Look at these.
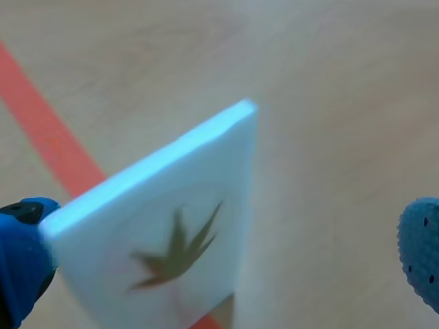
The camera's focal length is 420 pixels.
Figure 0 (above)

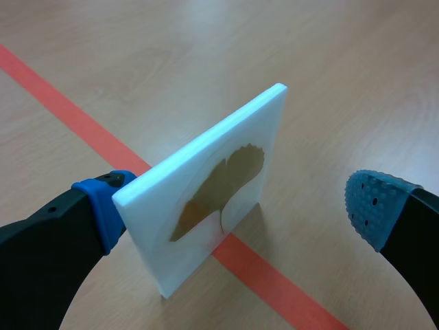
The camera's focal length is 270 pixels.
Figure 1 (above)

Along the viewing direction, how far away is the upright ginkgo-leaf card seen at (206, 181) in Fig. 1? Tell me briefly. Approximately 4.1 in.
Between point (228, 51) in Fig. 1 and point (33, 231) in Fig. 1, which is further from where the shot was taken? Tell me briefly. Point (228, 51) in Fig. 1, by depth.
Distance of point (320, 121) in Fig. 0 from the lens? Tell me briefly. Somewhere near 8.7 in.
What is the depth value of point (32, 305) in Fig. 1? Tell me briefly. The depth is 2.6 in.
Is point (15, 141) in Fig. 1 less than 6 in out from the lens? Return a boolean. False
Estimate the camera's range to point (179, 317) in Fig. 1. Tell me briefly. Maybe 5.7 in.
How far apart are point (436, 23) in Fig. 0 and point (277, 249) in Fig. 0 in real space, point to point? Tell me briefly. That's roughly 8.3 in.
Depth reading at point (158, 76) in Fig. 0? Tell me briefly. Point (158, 76) in Fig. 0 sits about 9.2 in away.
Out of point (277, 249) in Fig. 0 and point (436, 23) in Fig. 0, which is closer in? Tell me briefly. Point (277, 249) in Fig. 0 is closer.
